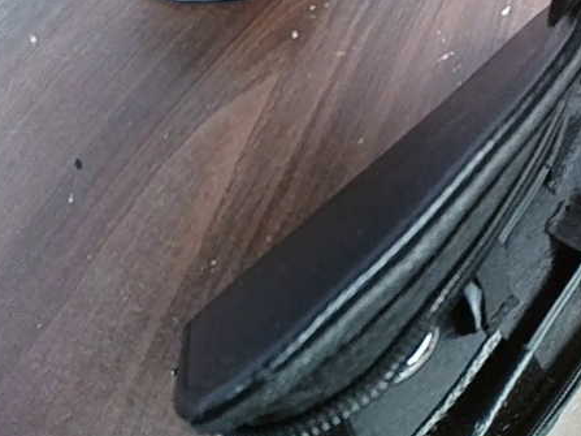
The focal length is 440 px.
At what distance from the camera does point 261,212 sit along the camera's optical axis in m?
0.171

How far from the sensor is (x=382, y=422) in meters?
0.133

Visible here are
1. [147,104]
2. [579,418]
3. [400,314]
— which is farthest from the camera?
[147,104]

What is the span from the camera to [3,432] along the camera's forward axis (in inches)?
5.48

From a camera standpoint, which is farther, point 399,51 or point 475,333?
point 399,51

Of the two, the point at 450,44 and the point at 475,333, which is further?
the point at 450,44

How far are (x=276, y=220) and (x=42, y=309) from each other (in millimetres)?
104

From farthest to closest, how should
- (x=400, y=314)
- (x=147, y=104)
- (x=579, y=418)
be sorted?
(x=147, y=104) → (x=579, y=418) → (x=400, y=314)

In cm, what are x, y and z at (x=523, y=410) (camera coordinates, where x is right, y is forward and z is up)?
(8.3, 13.3, -7.1)

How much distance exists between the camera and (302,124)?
184 millimetres

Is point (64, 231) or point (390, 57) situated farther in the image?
point (390, 57)

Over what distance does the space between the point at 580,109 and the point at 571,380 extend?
126mm

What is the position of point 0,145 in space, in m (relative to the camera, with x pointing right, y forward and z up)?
(-0.146, 0.185, 0.035)

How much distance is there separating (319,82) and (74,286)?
13.8 cm

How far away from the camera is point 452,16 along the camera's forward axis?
0.208 m

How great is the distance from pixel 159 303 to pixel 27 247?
0.067 m

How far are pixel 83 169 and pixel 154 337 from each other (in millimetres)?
81

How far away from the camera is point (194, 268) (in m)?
0.163

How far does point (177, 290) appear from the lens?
16.0 cm

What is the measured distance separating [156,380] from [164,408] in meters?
0.011

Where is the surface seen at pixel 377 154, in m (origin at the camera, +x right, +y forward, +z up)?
(0.036, 0.178, 0.026)

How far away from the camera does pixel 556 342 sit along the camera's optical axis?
140 millimetres

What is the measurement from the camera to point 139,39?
20.5 centimetres
